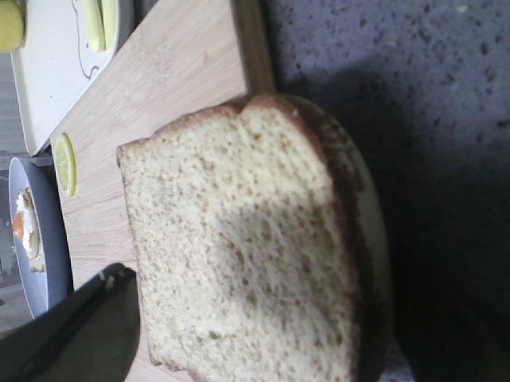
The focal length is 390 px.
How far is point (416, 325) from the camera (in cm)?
9.9
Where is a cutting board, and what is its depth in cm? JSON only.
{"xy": [195, 56], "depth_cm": 17.5}
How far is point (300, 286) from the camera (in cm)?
11.3
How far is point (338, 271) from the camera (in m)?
0.10
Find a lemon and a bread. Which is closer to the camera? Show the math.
Lemon: at (62, 147), depth ≈ 35.9 cm
Bread: at (249, 239), depth ≈ 12.8 cm
Comparison: 12.8 < 35.9
Closer to the camera: bread
